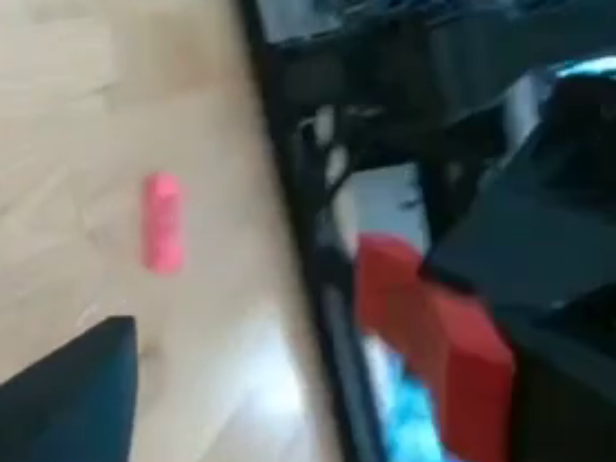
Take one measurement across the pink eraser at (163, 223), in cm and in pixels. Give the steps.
Actual size ≈ 5.3 cm
Endpoints: (163, 174), (163, 272)
Size in the image = 272 − 174 = 98 px
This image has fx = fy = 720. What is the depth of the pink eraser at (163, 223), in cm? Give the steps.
Depth = focal length × actual size / size in the image = 720 × 5.3 / 98 = 38.9 cm
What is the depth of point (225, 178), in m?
0.463
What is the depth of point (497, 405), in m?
0.100
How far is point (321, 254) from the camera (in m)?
0.556
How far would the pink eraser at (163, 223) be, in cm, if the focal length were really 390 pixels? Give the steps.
Depth = focal length × actual size / size in the image = 390 × 5.3 / 98 = 21.1 cm
